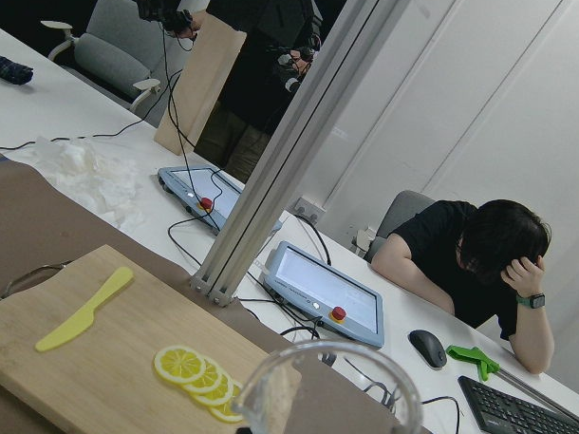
1. I'm wondering how far the point at (551, 97) is from the point at (197, 128).
A. 3.0 feet B. 6.0 feet
B
2. the camera and the point at (551, 97) less than 3 feet apart?
A. Yes B. No
B
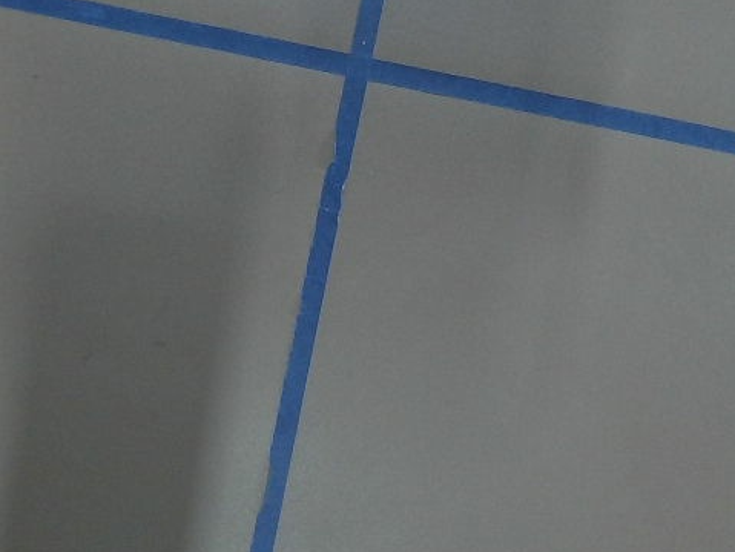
3. I'm wondering how far the point at (187, 31) is from the point at (16, 158).
A. 0.2 feet B. 0.3 feet
B
4. the camera and the point at (16, 158) less than 0.43 feet apart?
A. Yes B. No
B
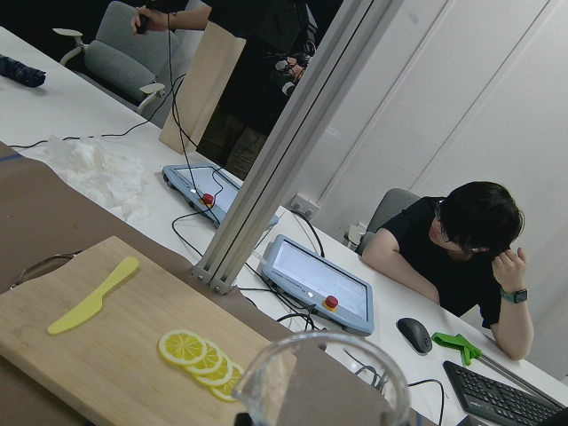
5. I'm wondering how far the point at (339, 278) is from the point at (431, 361).
A. 1.0 feet B. 0.6 feet
A
6. the camera and the point at (339, 278) less than 1.5 feet apart?
A. No B. Yes
A
